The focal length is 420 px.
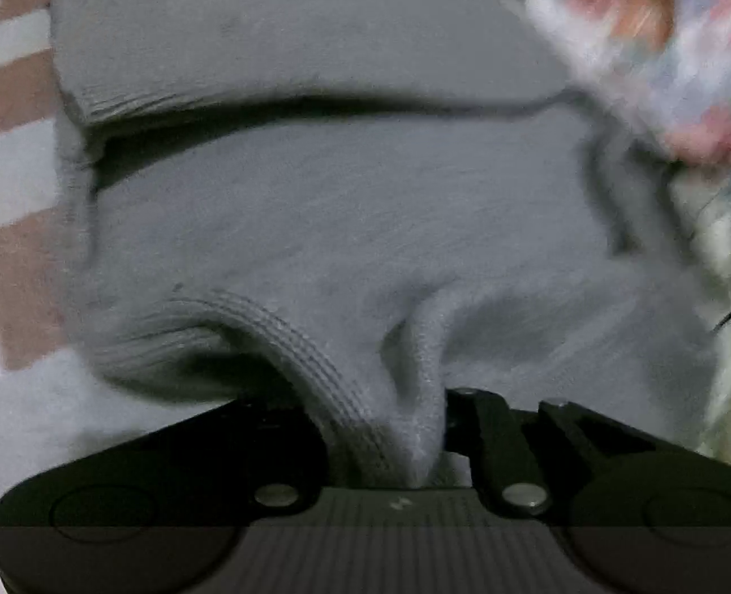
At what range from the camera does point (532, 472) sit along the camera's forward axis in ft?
0.221

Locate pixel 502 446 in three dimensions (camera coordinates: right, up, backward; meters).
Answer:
(0.027, -0.030, -0.077)

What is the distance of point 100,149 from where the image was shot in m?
0.151

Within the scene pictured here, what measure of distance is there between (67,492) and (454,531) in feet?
0.219

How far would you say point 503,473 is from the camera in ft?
0.223

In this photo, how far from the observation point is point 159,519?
5.4 centimetres

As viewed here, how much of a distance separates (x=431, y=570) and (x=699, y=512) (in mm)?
45

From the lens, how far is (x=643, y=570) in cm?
3.9

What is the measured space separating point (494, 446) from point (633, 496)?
0.099ft

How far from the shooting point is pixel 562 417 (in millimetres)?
87

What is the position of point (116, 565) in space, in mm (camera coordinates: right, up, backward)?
(-36, -37, -43)

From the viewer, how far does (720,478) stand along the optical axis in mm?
51

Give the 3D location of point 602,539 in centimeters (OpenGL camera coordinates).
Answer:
(3.4, -3.5, -4.7)

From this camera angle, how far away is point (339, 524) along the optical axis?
0.057 metres

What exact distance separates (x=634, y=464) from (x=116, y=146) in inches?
8.49

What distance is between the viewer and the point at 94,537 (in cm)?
4.7

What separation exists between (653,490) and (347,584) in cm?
5.2

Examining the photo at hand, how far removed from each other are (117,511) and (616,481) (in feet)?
0.277
